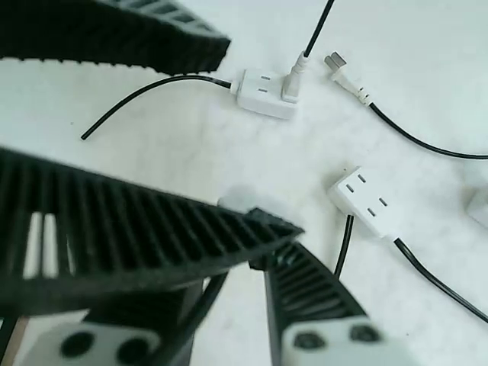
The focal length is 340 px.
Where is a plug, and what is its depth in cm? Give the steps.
Position in the image: (343, 76)
Edges: (327, 55), (365, 105)
Size in the image = √((365 - 327)² + (105 - 55)²) = 63 px
Physical size ≈ 5.6 cm
Depth = focal length × physical size / size in the image = 340 × 5.6 / 63 = 30.2 cm
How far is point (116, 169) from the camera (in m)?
0.26
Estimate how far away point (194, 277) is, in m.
0.08
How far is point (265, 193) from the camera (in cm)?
26.7
